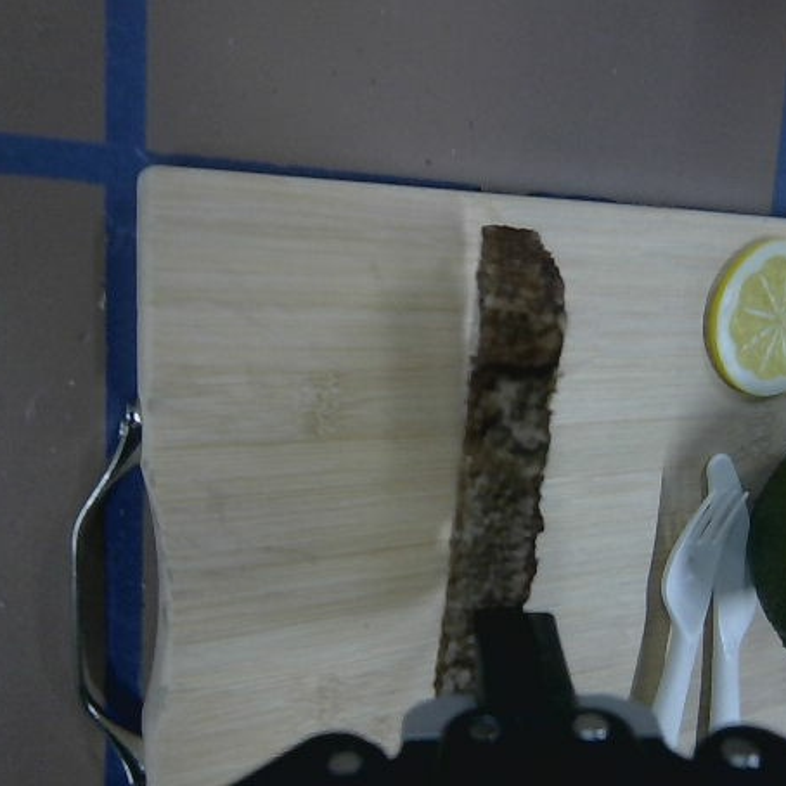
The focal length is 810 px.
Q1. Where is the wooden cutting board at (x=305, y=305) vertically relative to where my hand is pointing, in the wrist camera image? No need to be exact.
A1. Looks like 3 inches up.

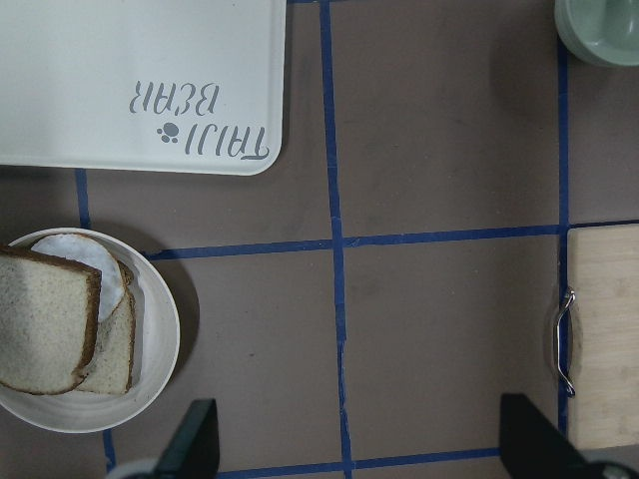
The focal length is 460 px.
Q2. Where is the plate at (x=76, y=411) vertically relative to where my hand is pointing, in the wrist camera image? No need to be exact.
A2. Looks like 6 inches down.

